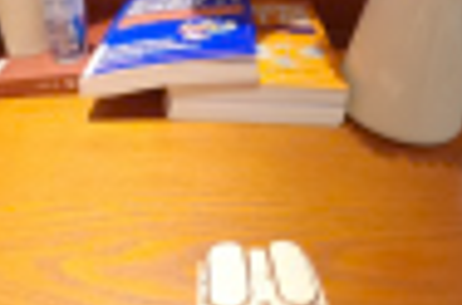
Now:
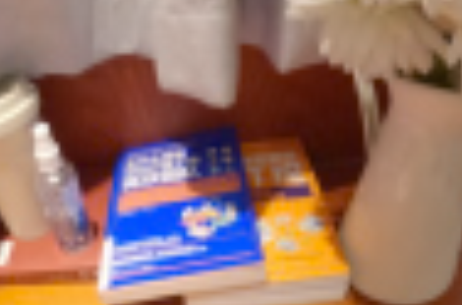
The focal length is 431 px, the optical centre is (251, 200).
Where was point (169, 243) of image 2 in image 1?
[162, 43]
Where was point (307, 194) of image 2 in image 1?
[311, 33]
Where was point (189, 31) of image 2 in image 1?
out of view
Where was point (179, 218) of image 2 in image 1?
[177, 28]
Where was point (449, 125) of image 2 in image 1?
out of view
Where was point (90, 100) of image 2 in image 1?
out of view
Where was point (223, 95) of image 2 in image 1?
out of view
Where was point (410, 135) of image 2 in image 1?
out of view
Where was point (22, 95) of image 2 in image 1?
out of view
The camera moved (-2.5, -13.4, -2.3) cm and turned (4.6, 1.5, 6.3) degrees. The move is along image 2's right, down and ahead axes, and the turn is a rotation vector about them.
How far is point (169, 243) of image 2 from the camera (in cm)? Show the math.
Same point in image 1: (162, 43)
Lens distortion: too large to triangulate
Estimated depth ≈ 37.7 cm
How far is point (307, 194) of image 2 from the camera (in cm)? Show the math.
Same point in image 1: (311, 33)
Lens distortion: too large to triangulate
Estimated depth ≈ 44.8 cm
